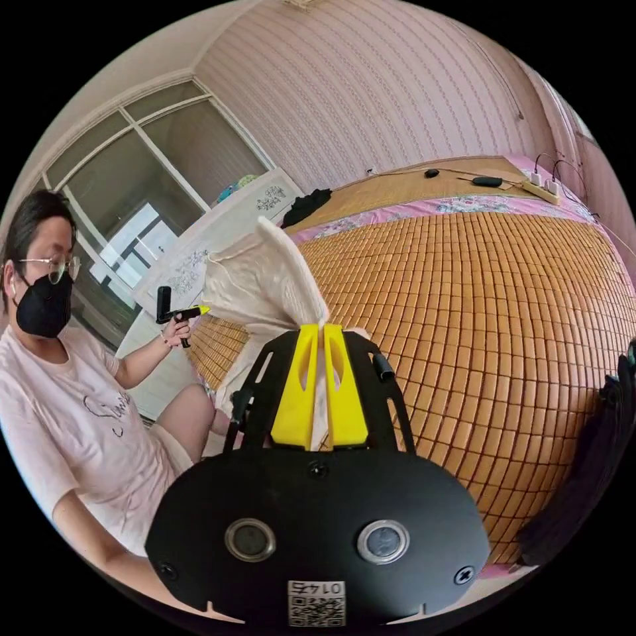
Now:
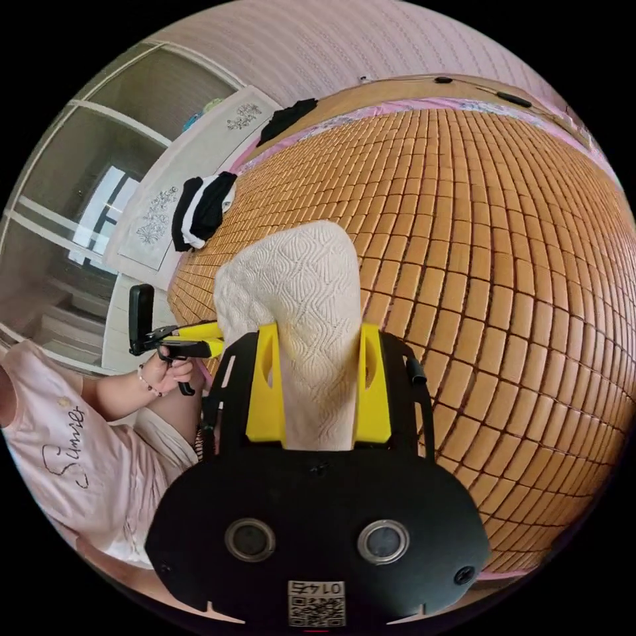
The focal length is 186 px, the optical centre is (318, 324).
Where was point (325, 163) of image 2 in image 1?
[331, 269]
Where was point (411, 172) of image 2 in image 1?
[383, 288]
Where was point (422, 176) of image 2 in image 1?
[389, 291]
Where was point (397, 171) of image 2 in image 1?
[375, 286]
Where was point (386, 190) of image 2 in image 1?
[366, 301]
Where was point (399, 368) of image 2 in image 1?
moved
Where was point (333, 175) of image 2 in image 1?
[335, 282]
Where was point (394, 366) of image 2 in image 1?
moved
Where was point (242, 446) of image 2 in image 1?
on the gripper
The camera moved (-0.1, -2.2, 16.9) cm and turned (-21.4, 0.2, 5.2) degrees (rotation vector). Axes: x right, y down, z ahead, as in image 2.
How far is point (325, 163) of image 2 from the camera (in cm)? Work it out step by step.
In image 1: (331, 269)
Lens distortion: too large to triangulate
Depth by eye ≈ 35.9 cm
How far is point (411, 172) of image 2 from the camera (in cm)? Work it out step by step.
In image 1: (383, 288)
Lens distortion: too large to triangulate
Depth by eye ≈ 21.9 cm
